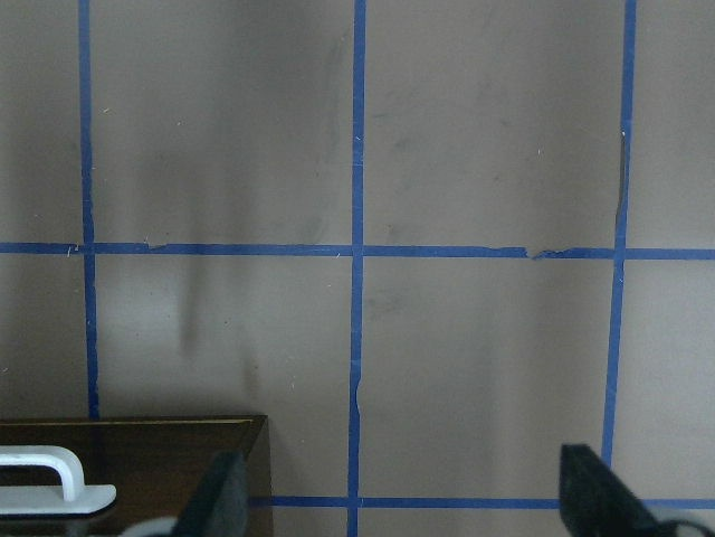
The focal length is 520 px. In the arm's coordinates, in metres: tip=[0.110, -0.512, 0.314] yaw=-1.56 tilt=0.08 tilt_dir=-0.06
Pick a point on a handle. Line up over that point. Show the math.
Handle: pixel (60, 459)
Spot straight below the gripper: (374, 323)
Error right in the picture ≈ -0.214 m
Error up in the picture ≈ -0.069 m
Picture right, in the arm's axes = (cos(yaw), sin(yaw)) = (cos(-1.56), sin(-1.56)) = (0.011, -1.000)
Picture up, in the arm's axes = (-sin(yaw), cos(yaw)) = (1.000, 0.011)
Move = error right × picture right + error up × picture up = -0.214 × (0.011, -1.000) + (-0.069) × (1.000, 0.011) = (-0.071, 0.213) m
Goal = tip + move = (0.110, -0.512) + (-0.071, 0.213) = (0.039, -0.299) m
Length of the move = √((-0.071)² + 0.213²) = 0.225 m
Already lined up (within 0.02 m)? 0.225 ≥ 0.02, so no
